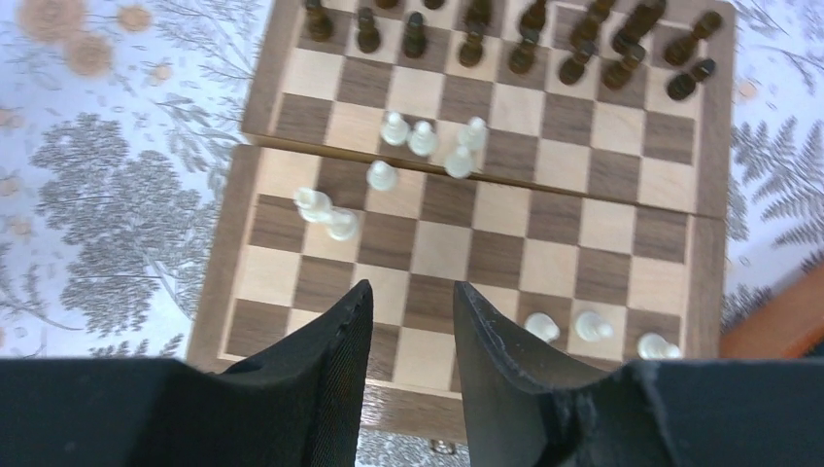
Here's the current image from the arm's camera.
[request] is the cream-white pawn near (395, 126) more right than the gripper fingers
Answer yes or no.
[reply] no
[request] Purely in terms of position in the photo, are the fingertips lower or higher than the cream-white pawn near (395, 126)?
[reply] lower
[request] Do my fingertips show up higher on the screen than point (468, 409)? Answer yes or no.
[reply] yes
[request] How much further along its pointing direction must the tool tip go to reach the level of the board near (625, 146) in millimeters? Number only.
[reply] 118
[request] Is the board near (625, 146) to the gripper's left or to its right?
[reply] right
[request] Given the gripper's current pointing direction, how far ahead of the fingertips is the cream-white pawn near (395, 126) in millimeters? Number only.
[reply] 109
